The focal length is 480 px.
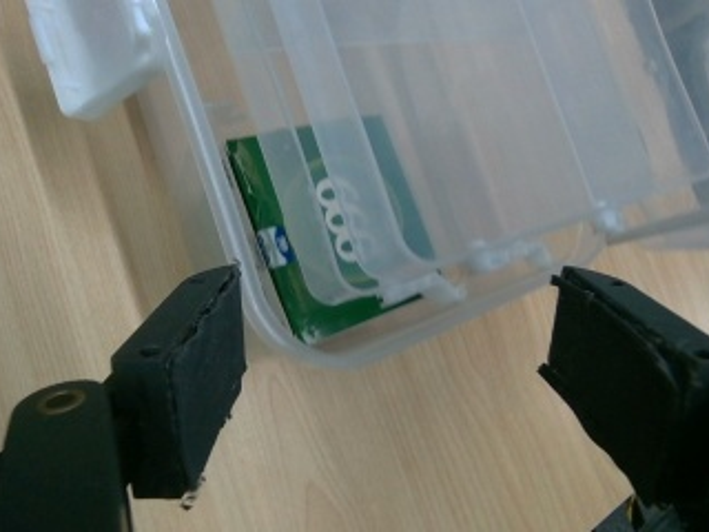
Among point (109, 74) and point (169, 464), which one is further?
point (109, 74)

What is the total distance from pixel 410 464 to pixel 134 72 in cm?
24.1

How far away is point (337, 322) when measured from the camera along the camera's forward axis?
0.191m

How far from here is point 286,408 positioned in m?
0.253

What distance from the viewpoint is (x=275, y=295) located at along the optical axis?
18.2 cm

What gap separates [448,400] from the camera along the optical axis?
0.980 feet

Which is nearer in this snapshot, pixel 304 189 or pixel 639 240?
pixel 304 189

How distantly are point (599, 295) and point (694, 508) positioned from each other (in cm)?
3.6

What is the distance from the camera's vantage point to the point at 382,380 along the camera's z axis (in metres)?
0.281

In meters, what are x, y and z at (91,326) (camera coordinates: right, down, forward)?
(-0.120, 0.028, 0.219)

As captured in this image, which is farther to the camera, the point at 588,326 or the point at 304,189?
the point at 304,189

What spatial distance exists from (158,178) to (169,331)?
195 millimetres

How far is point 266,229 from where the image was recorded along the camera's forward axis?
185mm

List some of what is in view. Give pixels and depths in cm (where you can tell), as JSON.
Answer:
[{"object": "box", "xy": [386, 333]}, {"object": "green packet", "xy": [298, 260], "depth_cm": 18.6}]

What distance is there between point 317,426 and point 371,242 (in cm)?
11.7

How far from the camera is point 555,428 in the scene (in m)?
0.333

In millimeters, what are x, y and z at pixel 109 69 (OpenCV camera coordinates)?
(-92, -74, 180)

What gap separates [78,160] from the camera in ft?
0.765
